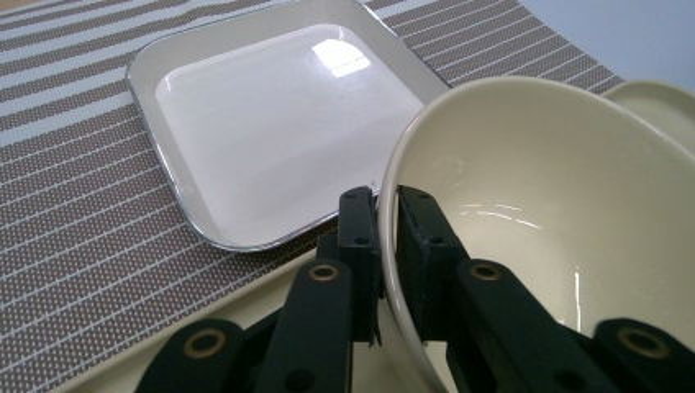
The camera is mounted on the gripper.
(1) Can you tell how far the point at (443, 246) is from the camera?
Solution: around 7.0 cm
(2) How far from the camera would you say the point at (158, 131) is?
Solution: around 18.2 cm
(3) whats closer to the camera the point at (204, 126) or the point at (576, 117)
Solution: the point at (576, 117)
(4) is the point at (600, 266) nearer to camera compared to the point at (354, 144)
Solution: yep
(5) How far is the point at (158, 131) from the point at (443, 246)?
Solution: around 16.7 cm
